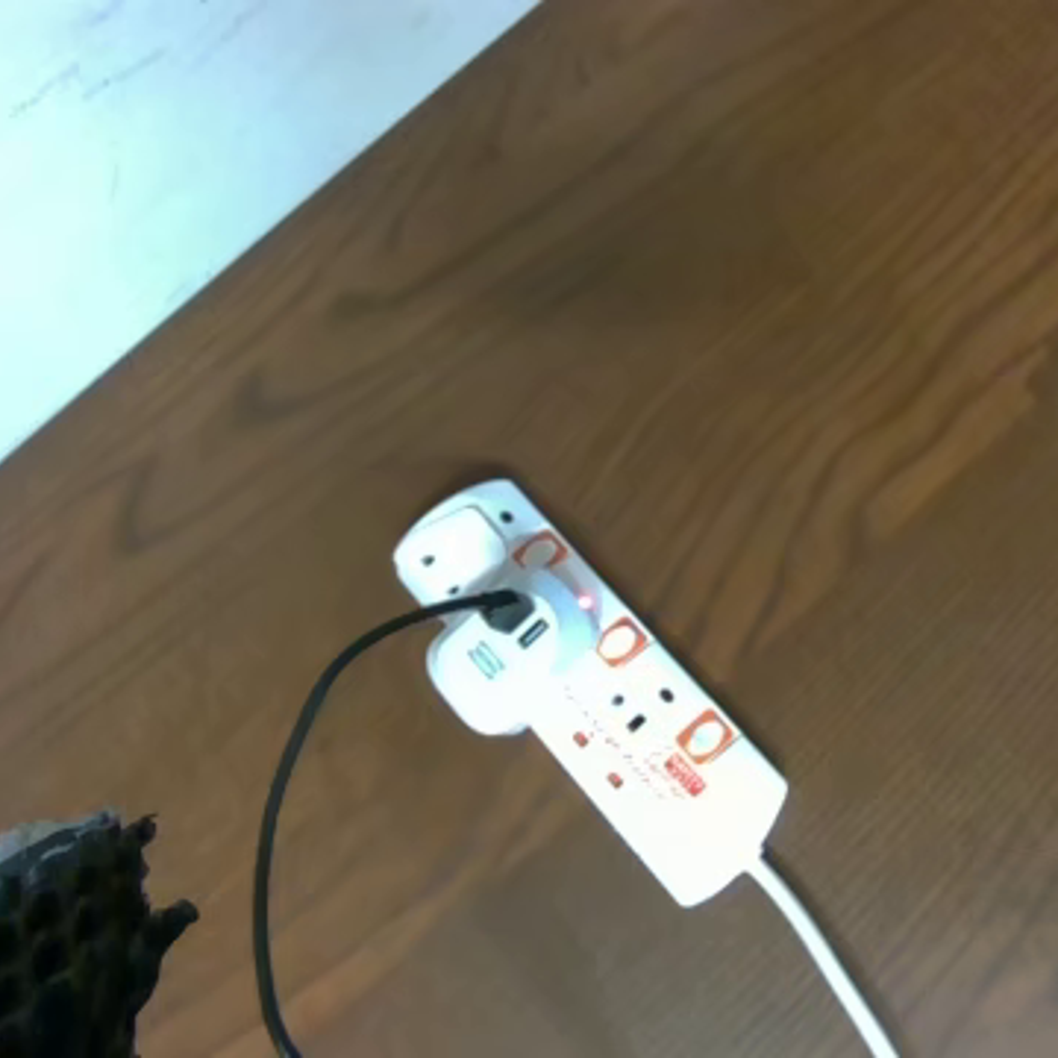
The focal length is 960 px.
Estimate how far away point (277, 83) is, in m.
0.474
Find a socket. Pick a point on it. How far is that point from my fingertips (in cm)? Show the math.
Where the fingertips would meet: at (585, 874), depth ~ 9.5 cm
Socket: at (586, 686), depth ~ 41.4 cm
Forward = object depth - fingertip depth = 41.4 - 9.5 = 31.9 cm
Right of the fingertips ~ 0.0 cm
Down from the fingertips ~ 3.5 cm
Total distance = sqrt(forward**2 + right**2 + down**2) = sqrt(31.9**2 + 0.0**2 + 3.5**2) = 32.1 cm
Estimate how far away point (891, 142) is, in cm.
49.3
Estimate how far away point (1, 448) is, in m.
0.529
